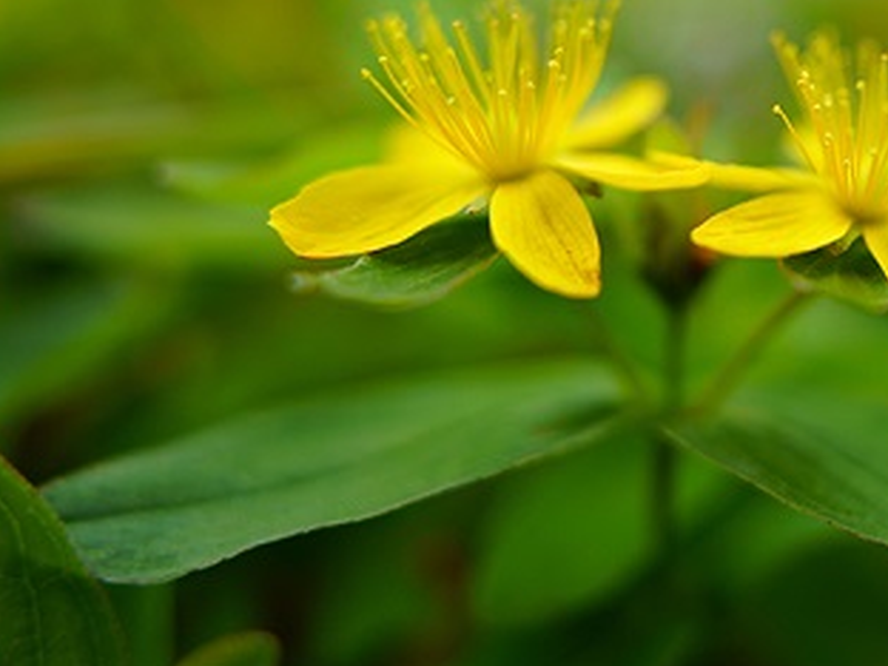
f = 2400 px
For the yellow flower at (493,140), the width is 1.2 inches.
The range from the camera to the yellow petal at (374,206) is 7.0 inches.
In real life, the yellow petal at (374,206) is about 0.6 inches long.
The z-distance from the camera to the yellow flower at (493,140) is 7.2 inches.
